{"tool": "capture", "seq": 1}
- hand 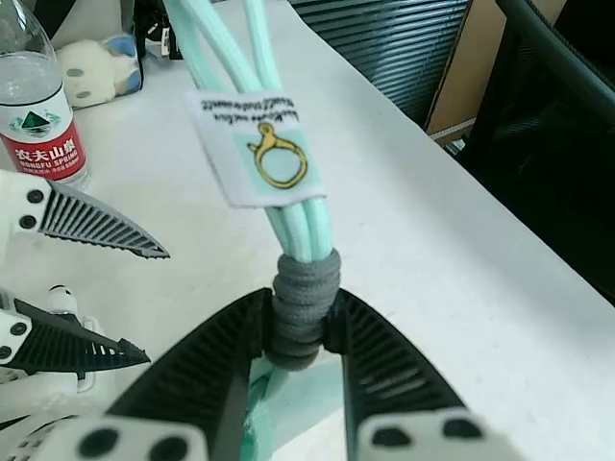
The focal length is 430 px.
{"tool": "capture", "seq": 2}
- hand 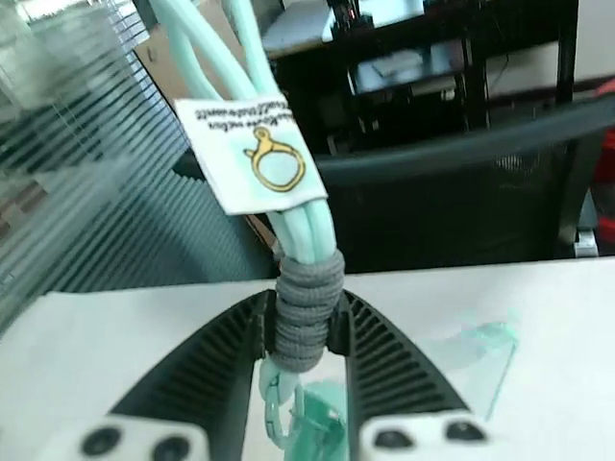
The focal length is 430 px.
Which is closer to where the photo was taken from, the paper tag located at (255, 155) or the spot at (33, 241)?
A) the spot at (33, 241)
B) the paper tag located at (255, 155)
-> B
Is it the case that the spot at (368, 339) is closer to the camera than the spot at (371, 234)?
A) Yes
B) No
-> A
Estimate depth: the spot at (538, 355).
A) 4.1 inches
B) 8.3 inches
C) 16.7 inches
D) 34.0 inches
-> C
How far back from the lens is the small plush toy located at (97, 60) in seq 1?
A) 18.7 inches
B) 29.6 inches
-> A
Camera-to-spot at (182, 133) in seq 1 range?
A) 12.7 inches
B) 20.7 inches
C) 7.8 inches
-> B
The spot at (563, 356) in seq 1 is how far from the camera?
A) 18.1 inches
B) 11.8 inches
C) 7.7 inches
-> A
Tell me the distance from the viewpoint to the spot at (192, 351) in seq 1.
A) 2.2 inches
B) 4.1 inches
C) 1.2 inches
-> B
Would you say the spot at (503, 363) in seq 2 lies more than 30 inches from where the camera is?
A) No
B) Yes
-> A
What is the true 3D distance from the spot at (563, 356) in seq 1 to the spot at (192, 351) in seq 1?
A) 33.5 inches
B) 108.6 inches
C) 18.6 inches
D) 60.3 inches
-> C
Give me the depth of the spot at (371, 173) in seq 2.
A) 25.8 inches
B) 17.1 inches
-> B
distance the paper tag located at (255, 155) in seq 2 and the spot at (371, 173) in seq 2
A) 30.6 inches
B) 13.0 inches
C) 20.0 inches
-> B
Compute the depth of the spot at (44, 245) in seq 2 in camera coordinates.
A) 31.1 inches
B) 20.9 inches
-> A
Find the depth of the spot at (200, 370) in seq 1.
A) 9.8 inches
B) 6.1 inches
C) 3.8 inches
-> C
